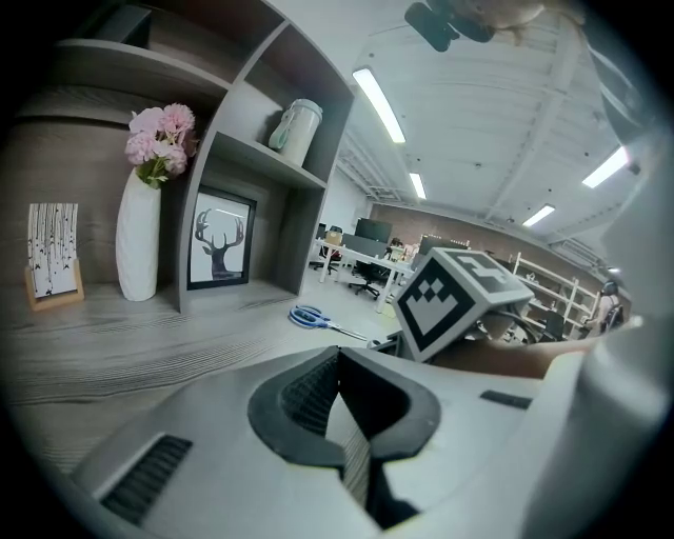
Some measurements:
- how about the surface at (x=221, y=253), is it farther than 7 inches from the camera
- Yes
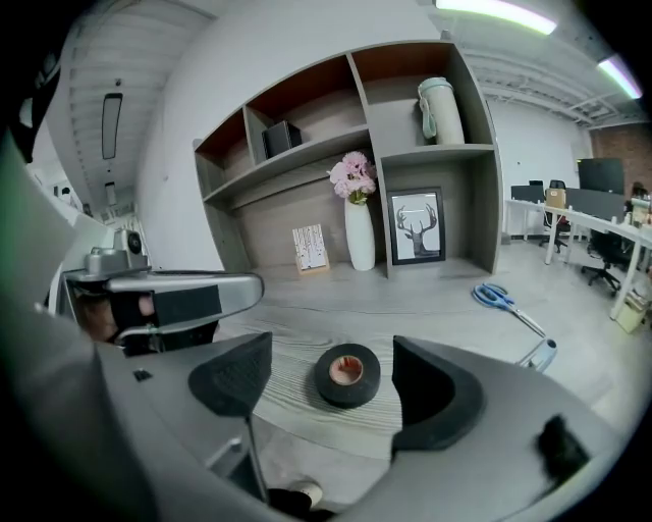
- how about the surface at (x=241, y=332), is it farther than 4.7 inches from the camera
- Yes
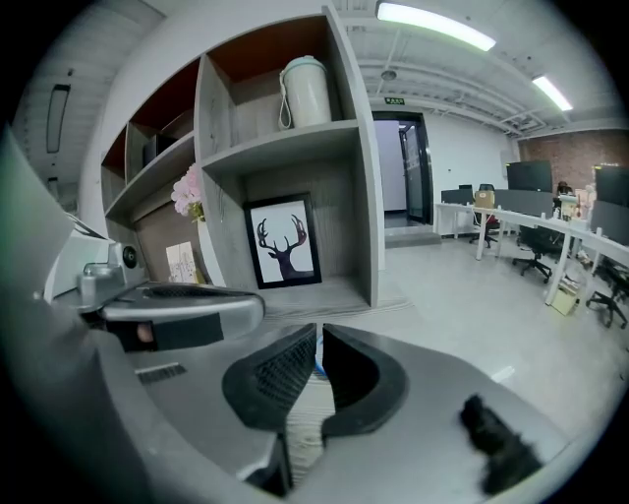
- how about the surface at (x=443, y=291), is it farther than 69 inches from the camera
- No
